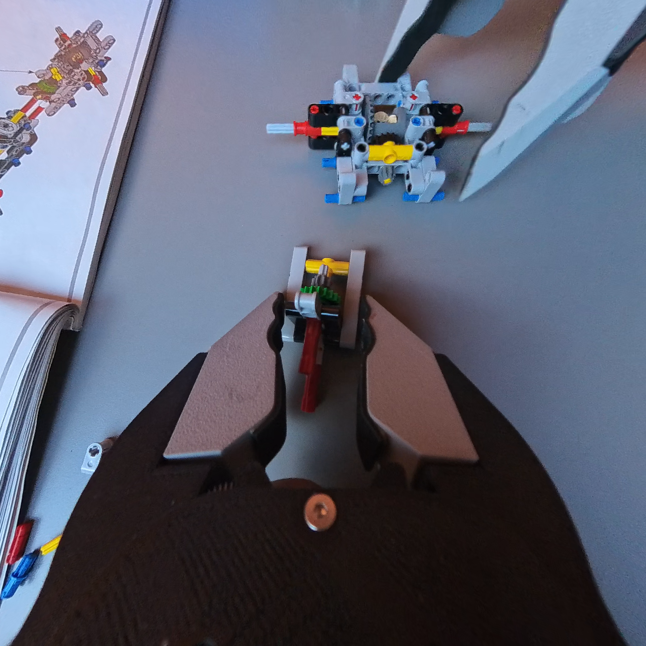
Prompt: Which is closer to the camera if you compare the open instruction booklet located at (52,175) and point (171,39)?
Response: the open instruction booklet located at (52,175)

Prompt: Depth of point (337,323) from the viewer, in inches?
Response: 4.8 in

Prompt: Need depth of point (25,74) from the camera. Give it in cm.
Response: 17.9 cm

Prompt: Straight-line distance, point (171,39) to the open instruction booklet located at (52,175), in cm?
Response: 12.8 cm

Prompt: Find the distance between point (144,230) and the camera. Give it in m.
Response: 0.162 m

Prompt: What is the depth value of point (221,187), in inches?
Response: 6.6 in

